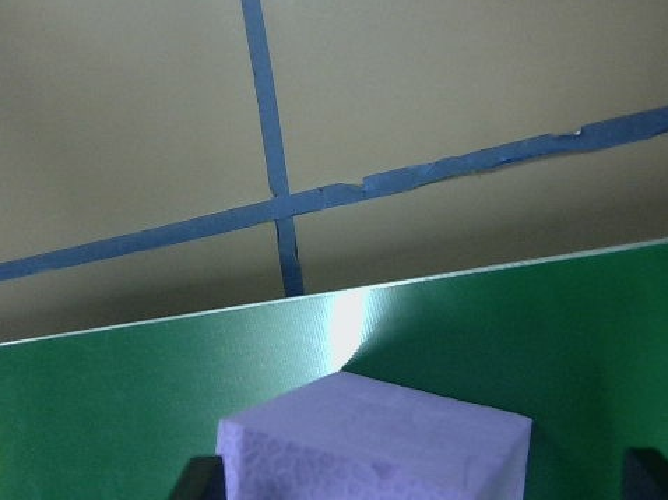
In this image, the depth of the block @ <376, 475> is roughly 14 cm.
The distance between the camera and the spot at pixel <558, 468> comes out to 17 cm.
The distance between the lens and the spot at pixel <628, 273> is 16 cm.
The camera is separated from the spot at pixel <204, 271> by 32 cm.
The nearer to the camera, of the spot at pixel <484, 387> and the spot at pixel <487, 144>, is the spot at pixel <484, 387>.
Between the block @ <376, 475> and the spot at pixel <484, 387>, the distance is 5 cm.
The spot at pixel <551, 151> lies at roughly 24 cm from the camera.
